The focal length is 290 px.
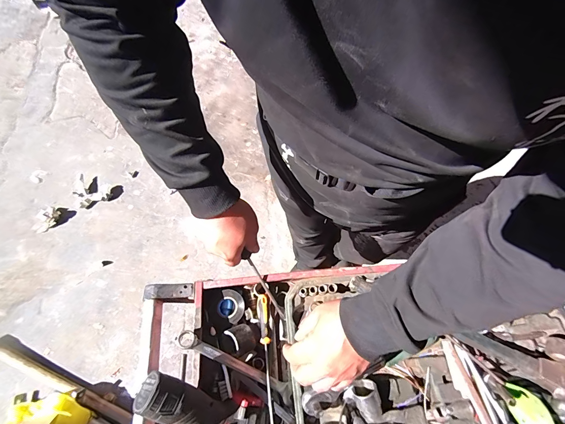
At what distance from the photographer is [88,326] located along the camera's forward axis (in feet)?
4.088

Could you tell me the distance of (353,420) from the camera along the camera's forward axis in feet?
1.580

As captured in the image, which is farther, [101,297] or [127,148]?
[127,148]

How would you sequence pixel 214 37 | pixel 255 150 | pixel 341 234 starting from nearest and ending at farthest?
1. pixel 341 234
2. pixel 255 150
3. pixel 214 37

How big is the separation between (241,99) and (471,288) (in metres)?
1.744

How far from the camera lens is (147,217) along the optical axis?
1483 mm

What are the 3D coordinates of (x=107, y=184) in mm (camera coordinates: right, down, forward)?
(-917, -145, 1544)

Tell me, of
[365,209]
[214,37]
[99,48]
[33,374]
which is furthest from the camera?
[214,37]

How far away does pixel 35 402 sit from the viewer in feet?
3.582

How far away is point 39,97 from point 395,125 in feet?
7.808

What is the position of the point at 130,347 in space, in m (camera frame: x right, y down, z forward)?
(-0.627, 0.556, 1.213)

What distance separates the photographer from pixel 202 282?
532 mm

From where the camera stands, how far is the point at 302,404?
18.44 inches

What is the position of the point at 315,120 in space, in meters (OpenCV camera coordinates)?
(0.031, -0.087, 0.283)

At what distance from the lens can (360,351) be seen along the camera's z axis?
0.384 meters

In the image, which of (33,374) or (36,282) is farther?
(36,282)

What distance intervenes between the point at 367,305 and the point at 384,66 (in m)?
0.283

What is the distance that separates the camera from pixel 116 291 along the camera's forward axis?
51.16 inches

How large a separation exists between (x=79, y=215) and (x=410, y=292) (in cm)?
161.2

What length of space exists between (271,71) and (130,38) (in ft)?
0.528

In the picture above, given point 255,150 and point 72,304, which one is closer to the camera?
point 72,304

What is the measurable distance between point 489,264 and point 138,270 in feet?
4.559

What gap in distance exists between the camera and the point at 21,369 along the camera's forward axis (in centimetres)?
114.7
